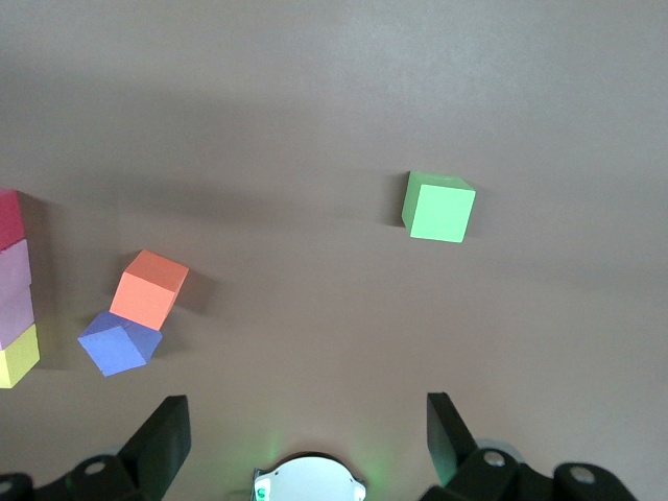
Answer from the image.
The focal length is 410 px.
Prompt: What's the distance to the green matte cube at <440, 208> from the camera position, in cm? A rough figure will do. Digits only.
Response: 44

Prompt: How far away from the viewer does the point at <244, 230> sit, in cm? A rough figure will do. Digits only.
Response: 49

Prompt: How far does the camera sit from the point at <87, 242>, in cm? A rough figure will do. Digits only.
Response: 49

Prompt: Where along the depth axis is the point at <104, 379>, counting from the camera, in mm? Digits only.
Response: 577

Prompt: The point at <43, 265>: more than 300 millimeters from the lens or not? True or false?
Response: true

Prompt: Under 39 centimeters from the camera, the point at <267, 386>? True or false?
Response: false

